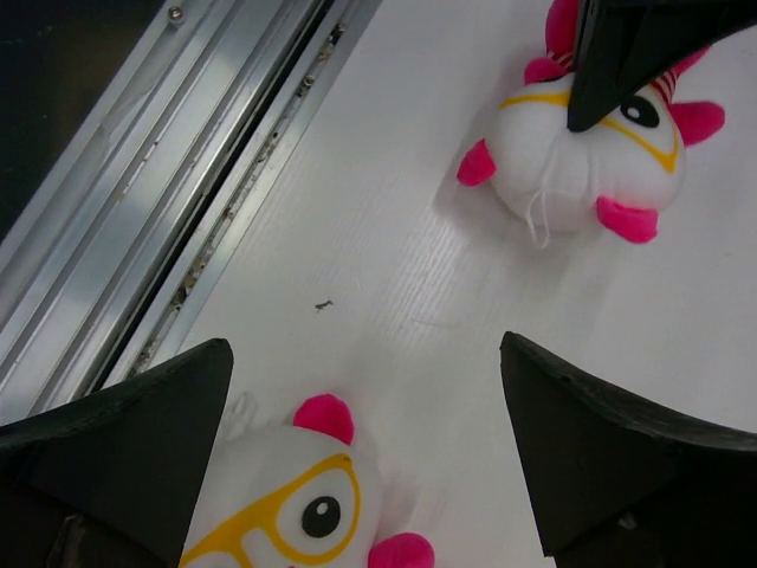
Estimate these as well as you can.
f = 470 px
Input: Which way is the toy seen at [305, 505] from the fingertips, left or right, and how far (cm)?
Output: Maybe 3.3 centimetres left.
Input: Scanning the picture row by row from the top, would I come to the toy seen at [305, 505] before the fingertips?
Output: No.
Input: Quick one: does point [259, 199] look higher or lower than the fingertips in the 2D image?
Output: In the 2D image, point [259, 199] appears higher than the fingertips.
